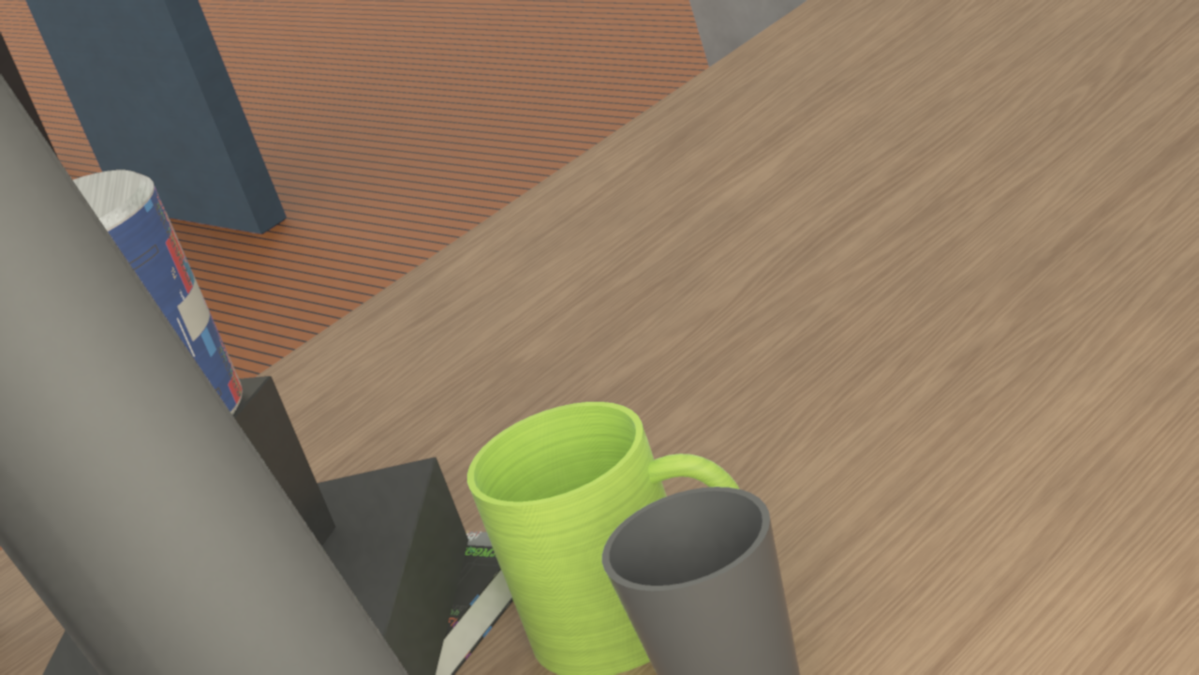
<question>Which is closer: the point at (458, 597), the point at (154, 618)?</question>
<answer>the point at (154, 618)</answer>
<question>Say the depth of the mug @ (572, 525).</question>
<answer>I'd say 0.89 m.</answer>
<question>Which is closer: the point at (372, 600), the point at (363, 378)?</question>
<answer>The point at (372, 600) is nearer.</answer>
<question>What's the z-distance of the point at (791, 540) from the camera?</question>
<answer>About 0.98 m from the camera.</answer>
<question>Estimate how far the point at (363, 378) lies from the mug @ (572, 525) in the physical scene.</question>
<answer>It's about 0.41 m.</answer>
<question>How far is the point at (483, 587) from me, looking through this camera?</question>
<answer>I'd say 0.99 m.</answer>
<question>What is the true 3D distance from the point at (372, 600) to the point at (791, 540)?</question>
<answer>My estimate is 0.20 m.</answer>
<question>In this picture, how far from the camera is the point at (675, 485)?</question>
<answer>Roughly 1.05 m.</answer>
